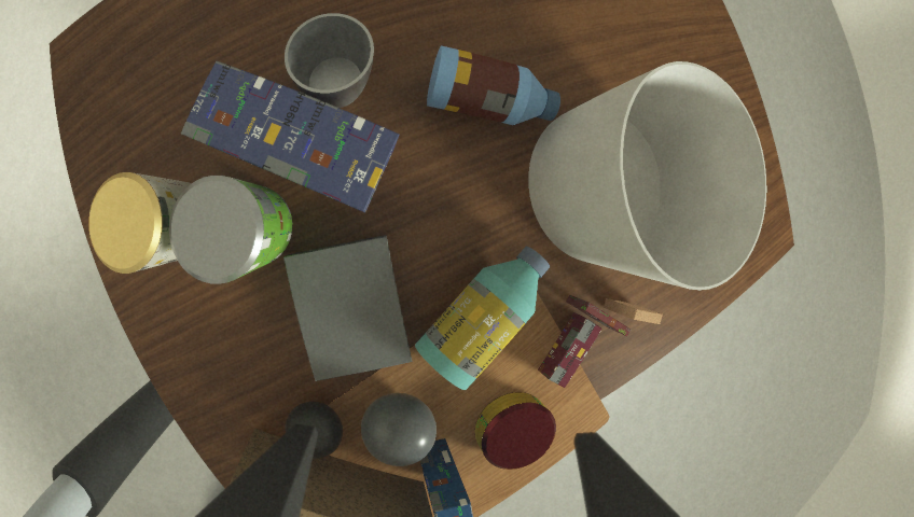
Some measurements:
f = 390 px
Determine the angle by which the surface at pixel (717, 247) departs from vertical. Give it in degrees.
1

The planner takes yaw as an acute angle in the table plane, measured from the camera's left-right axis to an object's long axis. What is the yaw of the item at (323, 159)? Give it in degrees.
24

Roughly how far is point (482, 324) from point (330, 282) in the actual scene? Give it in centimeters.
13.6

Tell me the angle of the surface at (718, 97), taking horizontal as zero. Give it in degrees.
90

